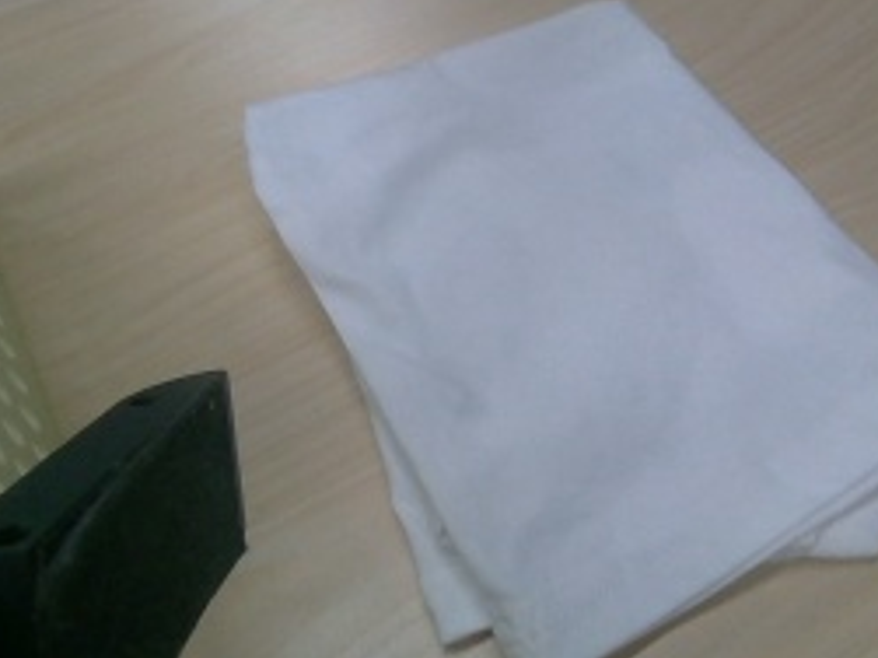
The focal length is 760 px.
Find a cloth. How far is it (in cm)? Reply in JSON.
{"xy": [592, 316], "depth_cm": 24.2}
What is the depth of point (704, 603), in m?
0.205
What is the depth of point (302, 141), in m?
0.270
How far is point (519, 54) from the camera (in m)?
0.305
